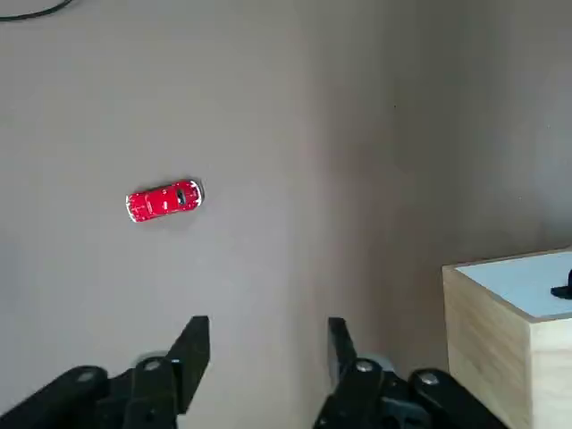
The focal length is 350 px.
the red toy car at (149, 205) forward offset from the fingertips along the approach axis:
37cm
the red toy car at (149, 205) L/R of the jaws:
Left
